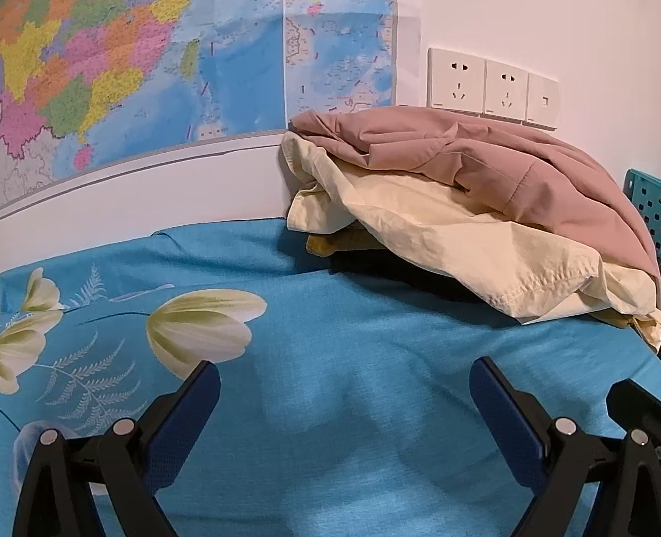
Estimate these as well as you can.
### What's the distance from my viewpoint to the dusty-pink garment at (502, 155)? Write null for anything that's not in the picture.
Approx. 368 millimeters.

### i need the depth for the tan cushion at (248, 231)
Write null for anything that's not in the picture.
null

